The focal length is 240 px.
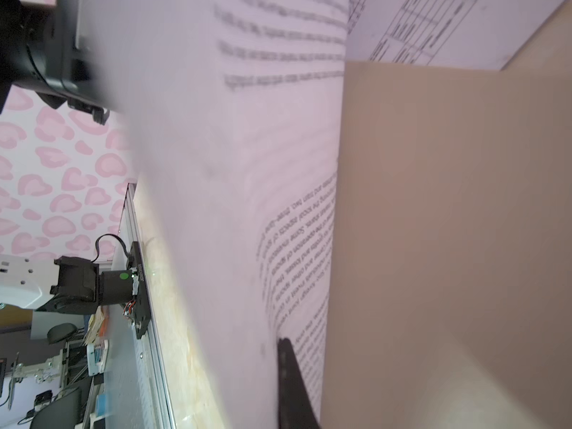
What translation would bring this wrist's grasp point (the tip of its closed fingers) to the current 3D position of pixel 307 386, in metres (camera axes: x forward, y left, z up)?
(0.018, -0.015, -0.024)

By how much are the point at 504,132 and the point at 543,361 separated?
80mm

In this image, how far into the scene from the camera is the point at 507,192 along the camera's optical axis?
0.318ft

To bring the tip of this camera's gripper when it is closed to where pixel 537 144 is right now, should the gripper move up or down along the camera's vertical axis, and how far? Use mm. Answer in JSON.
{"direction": "up", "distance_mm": 75}

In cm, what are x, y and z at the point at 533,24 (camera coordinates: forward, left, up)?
(9.7, -9.5, 6.8)

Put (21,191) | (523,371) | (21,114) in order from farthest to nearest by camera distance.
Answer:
(21,191), (21,114), (523,371)

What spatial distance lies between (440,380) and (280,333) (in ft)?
0.24

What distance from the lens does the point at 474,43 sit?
4.32 inches

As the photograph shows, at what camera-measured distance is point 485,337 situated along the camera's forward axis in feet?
0.32

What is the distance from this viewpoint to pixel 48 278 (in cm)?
36.7

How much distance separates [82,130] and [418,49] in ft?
2.35

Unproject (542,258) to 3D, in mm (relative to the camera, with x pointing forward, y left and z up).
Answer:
(89, -91, -15)

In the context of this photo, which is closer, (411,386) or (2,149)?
(411,386)

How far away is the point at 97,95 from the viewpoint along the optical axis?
4.56 inches

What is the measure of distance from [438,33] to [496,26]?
0.02m

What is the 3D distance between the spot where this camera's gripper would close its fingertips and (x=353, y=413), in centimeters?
8.0

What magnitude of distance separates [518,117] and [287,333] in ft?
0.40

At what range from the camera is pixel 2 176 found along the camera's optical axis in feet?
1.74

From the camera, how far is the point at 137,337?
1.463ft

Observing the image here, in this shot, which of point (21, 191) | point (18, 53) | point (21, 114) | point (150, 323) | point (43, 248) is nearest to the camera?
point (18, 53)

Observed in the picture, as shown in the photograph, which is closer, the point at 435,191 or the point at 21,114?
the point at 435,191

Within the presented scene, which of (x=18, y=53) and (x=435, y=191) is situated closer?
(x=435, y=191)

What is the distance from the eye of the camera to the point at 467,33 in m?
0.11

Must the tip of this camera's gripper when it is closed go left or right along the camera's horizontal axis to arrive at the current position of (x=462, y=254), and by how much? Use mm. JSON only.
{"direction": "right", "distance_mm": 80}

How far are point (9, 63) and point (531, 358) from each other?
0.33m

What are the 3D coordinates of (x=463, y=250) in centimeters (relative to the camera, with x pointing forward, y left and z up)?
(10.6, -7.5, -1.4)

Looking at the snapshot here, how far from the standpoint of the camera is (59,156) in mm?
565
